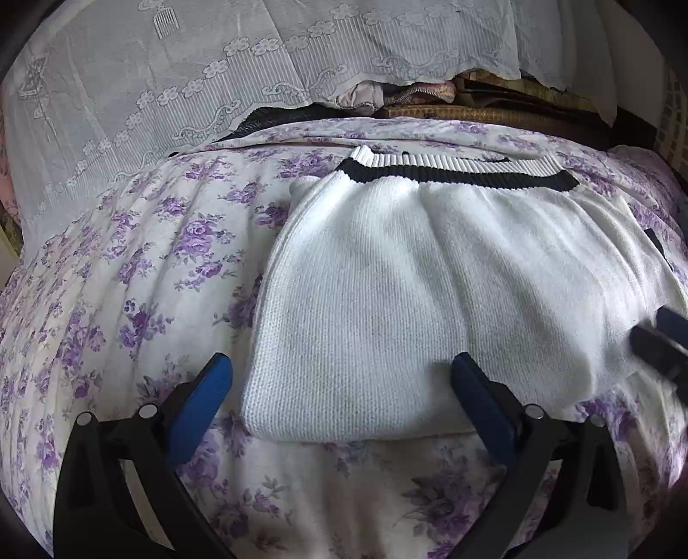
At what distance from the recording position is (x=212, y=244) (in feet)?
0.69

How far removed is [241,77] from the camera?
379mm

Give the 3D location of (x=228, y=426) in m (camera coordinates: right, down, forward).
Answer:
(-0.054, 0.069, 0.105)

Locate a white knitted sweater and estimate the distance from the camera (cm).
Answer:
(387, 280), 13.7 cm

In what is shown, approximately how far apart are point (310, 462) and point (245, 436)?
3.3cm

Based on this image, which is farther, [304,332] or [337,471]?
[304,332]

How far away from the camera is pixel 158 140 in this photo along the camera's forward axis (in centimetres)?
42.9

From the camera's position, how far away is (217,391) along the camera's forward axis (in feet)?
0.30

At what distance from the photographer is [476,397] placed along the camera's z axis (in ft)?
0.27

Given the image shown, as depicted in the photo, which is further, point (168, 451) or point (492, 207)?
point (492, 207)

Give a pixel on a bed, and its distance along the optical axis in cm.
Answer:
[129,267], 18.8 cm

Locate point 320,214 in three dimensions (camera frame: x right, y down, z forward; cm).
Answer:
(-1.4, -4.8, 18.4)

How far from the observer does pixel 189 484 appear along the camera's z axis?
0.276 ft

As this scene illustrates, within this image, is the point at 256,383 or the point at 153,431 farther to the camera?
the point at 256,383

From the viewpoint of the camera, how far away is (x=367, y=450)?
9.3 cm

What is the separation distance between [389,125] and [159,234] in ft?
1.02

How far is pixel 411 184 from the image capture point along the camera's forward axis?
207 millimetres

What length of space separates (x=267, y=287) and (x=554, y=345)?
0.485 feet

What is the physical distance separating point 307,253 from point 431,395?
0.10 metres
